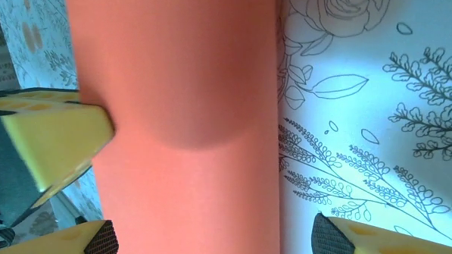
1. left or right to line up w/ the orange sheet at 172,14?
left
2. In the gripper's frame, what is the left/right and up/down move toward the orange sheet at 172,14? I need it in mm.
left: 15 millimeters; up: 61 millimeters
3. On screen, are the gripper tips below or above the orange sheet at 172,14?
below
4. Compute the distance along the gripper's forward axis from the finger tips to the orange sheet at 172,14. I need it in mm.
38 millimeters
